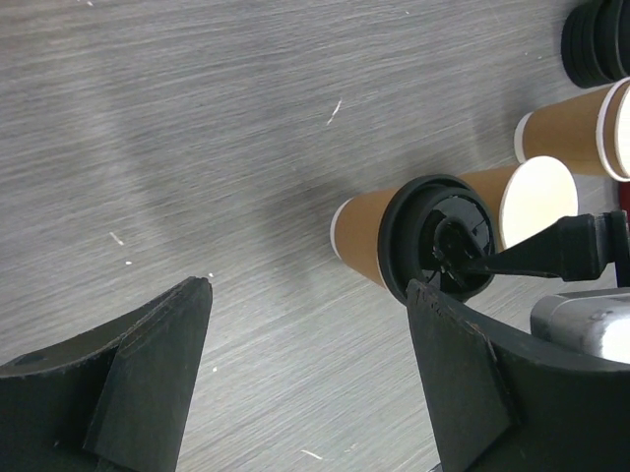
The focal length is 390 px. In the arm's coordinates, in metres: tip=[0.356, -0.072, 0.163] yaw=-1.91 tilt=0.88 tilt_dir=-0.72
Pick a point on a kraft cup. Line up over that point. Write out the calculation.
Kraft cup: at (581, 130)
Where the gripper would land: (226, 247)
Error right in the image ~ 0.289 m
Error up in the image ~ 0.097 m
Image right, in the arm's axes = (cos(yaw), sin(yaw)) = (cos(-1.91), sin(-1.91)) = (-0.333, -0.943)
Image up, in the arm's axes = (-sin(yaw), cos(yaw)) = (0.943, -0.333)
Move = error right * image right + error up * image up = 0.289 * (-0.333, -0.943) + 0.097 * (0.943, -0.333) = (-0.005, -0.305) m
Goal = tip + move = (0.356, -0.072) + (-0.005, -0.305) = (0.351, -0.377) m
Length of the move = sqrt((-0.005)**2 + (-0.305)**2) = 0.305 m
Lined up already (within 0.02 m)? 0.305 >= 0.02, so no
